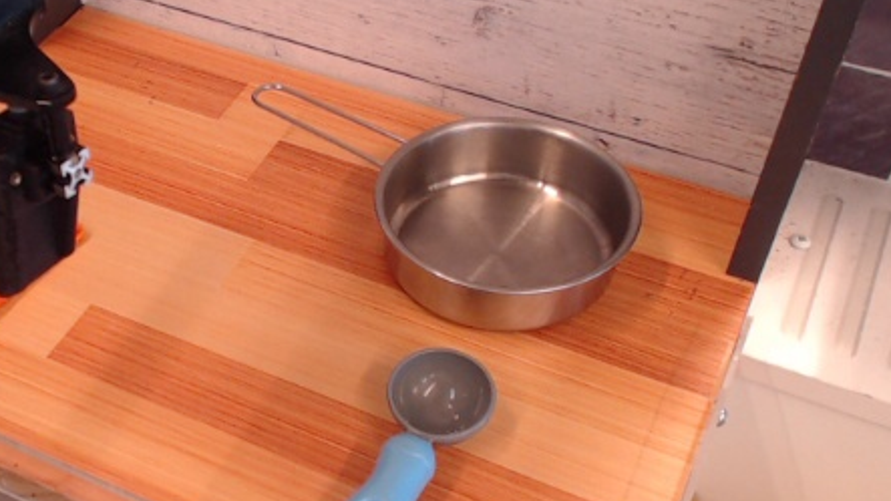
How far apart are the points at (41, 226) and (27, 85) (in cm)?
5.0
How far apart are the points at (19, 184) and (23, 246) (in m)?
0.019
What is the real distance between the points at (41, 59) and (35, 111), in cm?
1.3
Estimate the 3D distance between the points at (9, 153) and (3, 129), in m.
0.009
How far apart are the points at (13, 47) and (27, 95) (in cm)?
2.5
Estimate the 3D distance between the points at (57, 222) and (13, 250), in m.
0.023
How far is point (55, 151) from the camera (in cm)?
30.0
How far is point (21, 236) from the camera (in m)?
0.311
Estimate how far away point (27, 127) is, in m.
0.298
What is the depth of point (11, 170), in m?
0.299
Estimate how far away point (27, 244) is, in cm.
32.7
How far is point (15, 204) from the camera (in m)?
0.304
